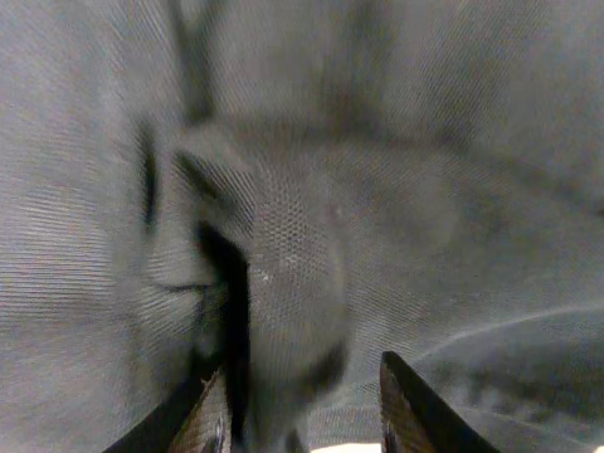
Please tell me the depth of the point at (98, 225) as seen from the camera. ~99 mm.
Find out if the point at (564, 34) is farther than 200 mm from the camera No.
How far into the scene is the point at (190, 39), counting from the camera? ~90 mm.
